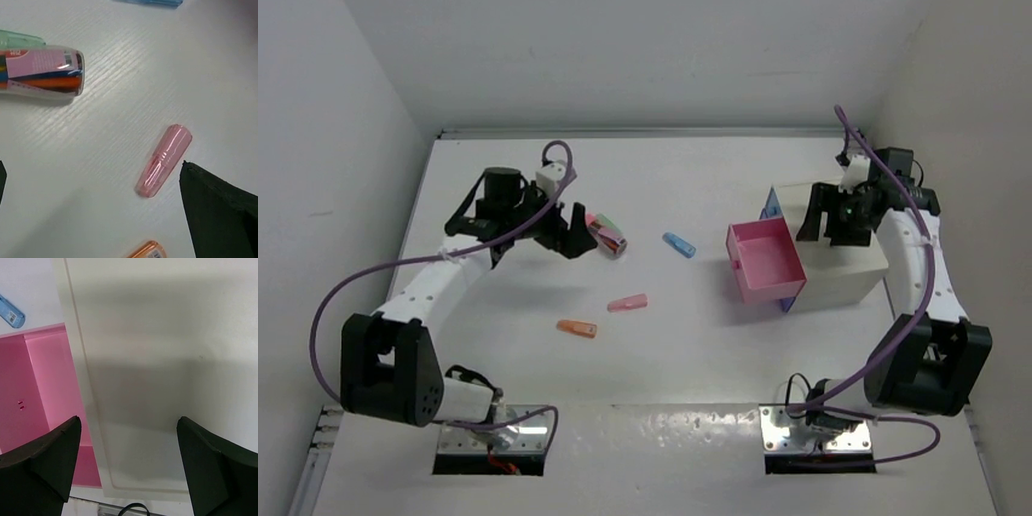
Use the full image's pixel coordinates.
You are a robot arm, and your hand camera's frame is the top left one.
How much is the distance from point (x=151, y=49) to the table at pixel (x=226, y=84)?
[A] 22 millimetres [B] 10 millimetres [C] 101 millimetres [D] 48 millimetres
[C]
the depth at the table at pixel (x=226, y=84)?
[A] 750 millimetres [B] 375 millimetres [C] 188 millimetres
[B]
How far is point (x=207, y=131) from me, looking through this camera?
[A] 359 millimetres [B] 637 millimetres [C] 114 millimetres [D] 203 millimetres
[A]
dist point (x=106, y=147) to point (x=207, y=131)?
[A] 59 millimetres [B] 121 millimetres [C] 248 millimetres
[B]
